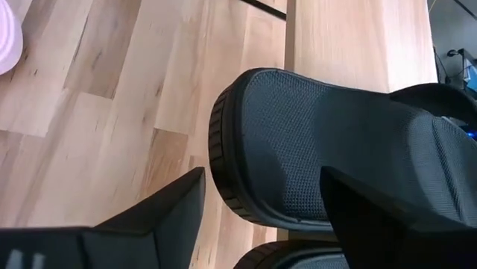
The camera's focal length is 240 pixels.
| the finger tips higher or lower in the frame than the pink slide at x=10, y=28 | Lower. |
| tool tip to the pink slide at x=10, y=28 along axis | 11 centimetres. |
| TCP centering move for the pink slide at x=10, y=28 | Left: 20 centimetres and up: 7 centimetres. |
